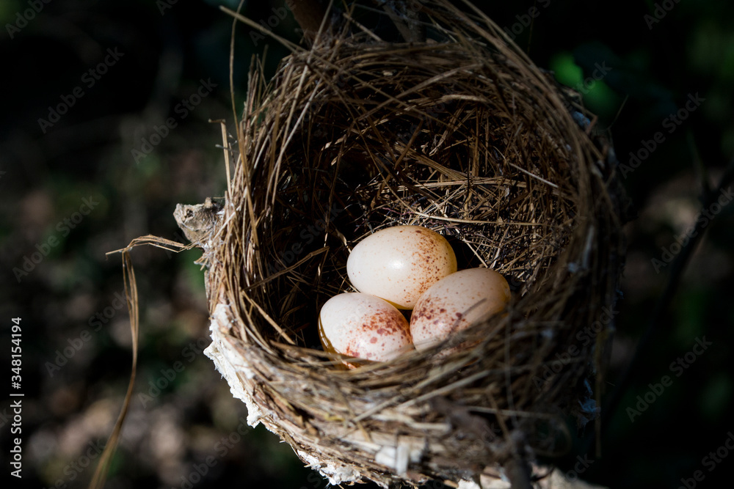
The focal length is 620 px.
The speckled egg at (x=401, y=264) is approximately 0.6 in in width.
The z-distance from the camera to the speckled egg at (x=401, y=264) is 4.2 in.
